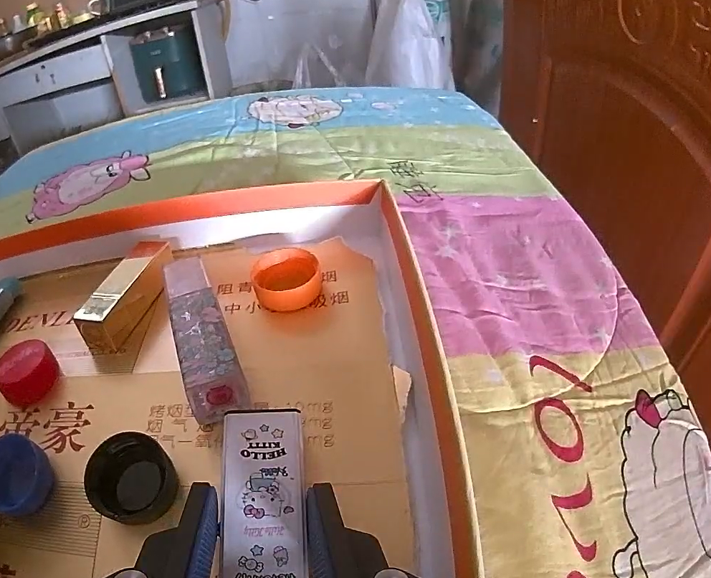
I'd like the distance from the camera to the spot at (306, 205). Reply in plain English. 213 millimetres.
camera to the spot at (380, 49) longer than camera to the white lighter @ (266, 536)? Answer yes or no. yes
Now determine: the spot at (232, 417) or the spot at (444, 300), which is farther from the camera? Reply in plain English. The spot at (444, 300) is further.
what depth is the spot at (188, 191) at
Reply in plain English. Roughly 278 millimetres.
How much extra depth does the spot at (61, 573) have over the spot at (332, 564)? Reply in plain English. By about 21 millimetres.
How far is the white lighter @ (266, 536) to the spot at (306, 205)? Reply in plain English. approx 153 millimetres
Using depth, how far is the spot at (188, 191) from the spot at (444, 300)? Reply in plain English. roughly 184 millimetres
